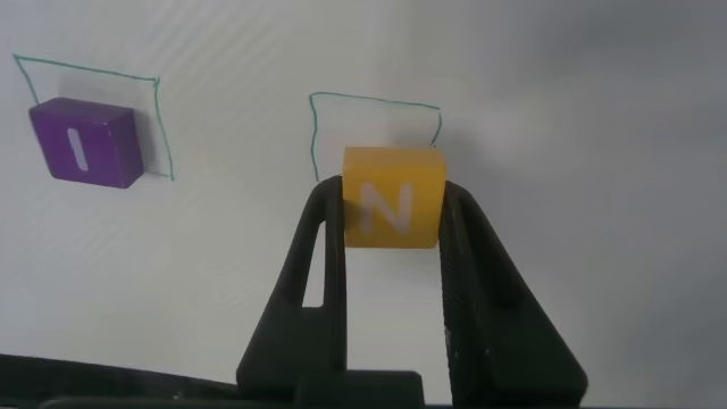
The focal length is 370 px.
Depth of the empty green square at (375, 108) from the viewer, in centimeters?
14.0 centimeters or so.
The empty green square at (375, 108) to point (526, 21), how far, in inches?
Around 2.3 inches, point to point.
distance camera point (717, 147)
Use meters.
Roughly 0.141 meters from the viewpoint.
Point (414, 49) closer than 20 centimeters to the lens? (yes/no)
yes
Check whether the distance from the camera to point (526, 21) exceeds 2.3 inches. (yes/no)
yes
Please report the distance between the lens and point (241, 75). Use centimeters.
Maybe 13.5 centimeters.
